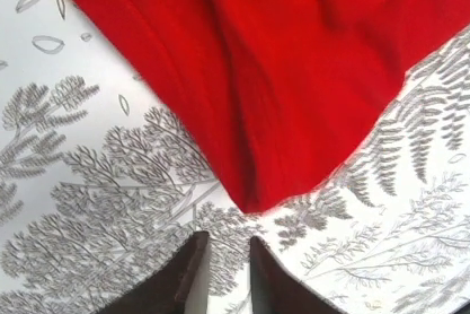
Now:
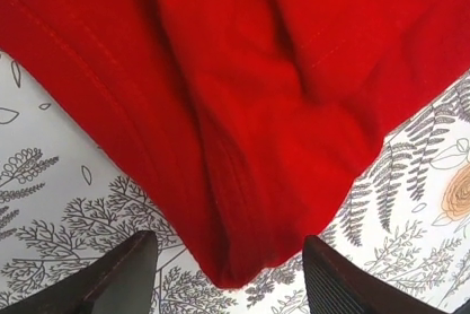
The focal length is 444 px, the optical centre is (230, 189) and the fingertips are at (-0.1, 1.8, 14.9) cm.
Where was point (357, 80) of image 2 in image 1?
[375, 2]
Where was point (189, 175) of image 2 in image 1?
[216, 102]
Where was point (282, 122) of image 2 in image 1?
[303, 50]
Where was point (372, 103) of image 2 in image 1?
[393, 33]
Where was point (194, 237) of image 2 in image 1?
[221, 164]
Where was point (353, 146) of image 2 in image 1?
[374, 77]
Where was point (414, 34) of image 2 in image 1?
out of view
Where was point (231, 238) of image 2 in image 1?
[257, 167]
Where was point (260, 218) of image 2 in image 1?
[285, 146]
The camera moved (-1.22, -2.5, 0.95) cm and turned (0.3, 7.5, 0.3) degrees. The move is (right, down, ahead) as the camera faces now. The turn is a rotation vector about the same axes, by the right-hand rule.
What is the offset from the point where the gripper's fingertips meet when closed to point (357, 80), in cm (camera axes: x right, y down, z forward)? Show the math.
In image 1: (375, 2)
Lens distortion: small
Corrected for the turn = (375, 2) rotated by (-0.3, -7.5, -0.3) degrees = (312, 10)
Parallax in y = 10 - 80 = -70 px
Pixels from centre = 10 - 189 = -179 px
Depth = (focal length * move down - pixels from centre * move ahead) / parallax = (444 * (-2.5) - (-179) * 0.95) / (-70) = (-1110 - (-170.05)) / (-70) = -939.95 / (-70) = 13.4 cm
Right of the camera = (x - centre x) * depth / focal length = (357 - 230) * 13.4 / 444 = 3.8 cm
Down from the camera = (y - centre y) * depth / focal length = (80 - 189) * 13.4 / 444 = -3.3 cm
Offset = (right, down, depth) - fingertips = (3.8, -3.3, 13.4) - (-0.1, 1.8, 14.9) = (3.9, -5.1, -1.5) cm
Between the fingers? no
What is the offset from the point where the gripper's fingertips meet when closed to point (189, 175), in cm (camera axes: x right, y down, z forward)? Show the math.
In image 1: (216, 102)
Lens distortion: small
Corrected for the turn = (216, 102) rotated by (-0.3, -7.5, -0.3) degrees = (157, 104)
Parallax in y = 104 - 175 = -71 px
Pixels from centre = 104 - 189 = -85 px
Depth = (focal length * move down - pixels from centre * move ahead) / parallax = (444 * (-2.5) - (-85) * 0.95) / (-71) = (-1110 - (-80.75)) / (-71) = -1029.25 / (-71) = 14.5 cm
Right of the camera = (x - centre x) * depth / focal length = (189 - 230) * 14.5 / 444 = -1.3 cm
Down from the camera = (y - centre y) * depth / focal length = (175 - 189) * 14.5 / 444 = -0.5 cm
Offset = (right, down, depth) - fingertips = (-1.3, -0.5, 14.5) - (-0.1, 1.8, 14.9) = (-1.2, -2.3, -0.4) cm
Between the fingers? maybe
